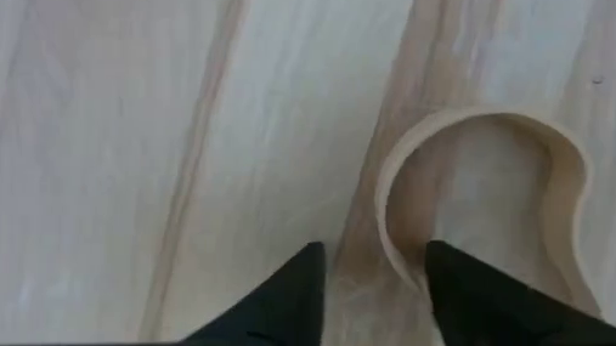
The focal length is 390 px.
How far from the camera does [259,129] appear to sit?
0.353ft

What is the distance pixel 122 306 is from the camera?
11.4cm

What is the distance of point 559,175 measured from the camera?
0.319ft

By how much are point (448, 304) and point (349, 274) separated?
2.9 centimetres

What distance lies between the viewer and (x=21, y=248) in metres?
0.112

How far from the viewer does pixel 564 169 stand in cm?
9.5

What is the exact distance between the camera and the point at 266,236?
111 millimetres

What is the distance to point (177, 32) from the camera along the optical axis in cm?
10.5

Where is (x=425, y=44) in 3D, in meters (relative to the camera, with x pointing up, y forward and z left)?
(0.034, 0.104, -0.032)

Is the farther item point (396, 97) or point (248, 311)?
point (396, 97)

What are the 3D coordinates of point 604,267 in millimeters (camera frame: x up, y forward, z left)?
(-29, 111, -90)

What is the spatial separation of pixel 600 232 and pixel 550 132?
0.044 m

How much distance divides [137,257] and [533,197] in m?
0.110

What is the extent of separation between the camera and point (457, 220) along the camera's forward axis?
0.103 metres

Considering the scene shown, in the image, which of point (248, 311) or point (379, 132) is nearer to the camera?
point (248, 311)

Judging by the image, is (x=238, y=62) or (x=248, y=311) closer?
(x=248, y=311)

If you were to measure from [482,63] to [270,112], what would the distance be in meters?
0.059

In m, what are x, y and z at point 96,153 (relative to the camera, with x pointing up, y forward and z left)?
(0.005, 0.109, 0.056)

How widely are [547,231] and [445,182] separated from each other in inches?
1.19

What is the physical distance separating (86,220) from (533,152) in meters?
0.122

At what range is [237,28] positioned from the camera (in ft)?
0.344
